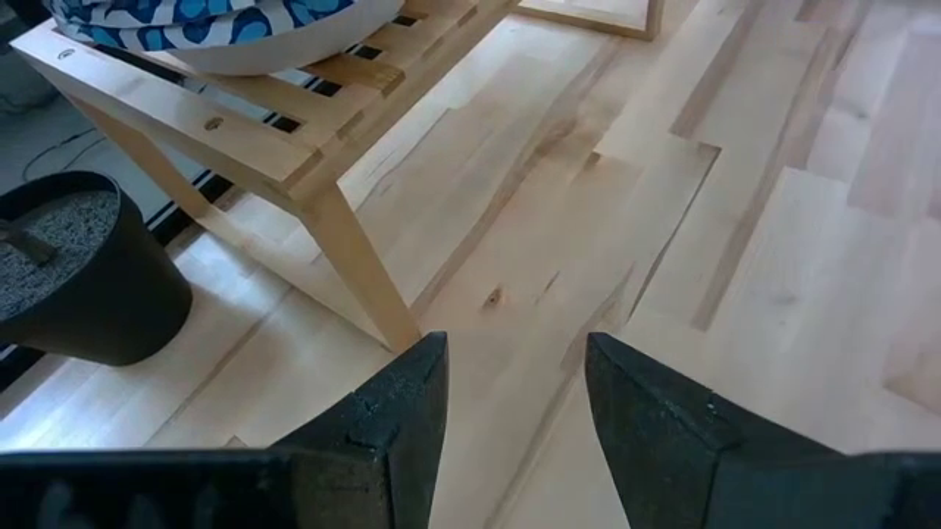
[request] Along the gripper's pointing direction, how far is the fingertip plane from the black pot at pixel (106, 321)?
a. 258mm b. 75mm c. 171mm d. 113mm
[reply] c
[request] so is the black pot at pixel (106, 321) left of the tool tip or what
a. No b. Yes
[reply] b
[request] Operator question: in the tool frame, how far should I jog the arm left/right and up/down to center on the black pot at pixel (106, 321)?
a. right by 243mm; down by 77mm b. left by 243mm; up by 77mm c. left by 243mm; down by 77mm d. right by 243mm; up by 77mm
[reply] c
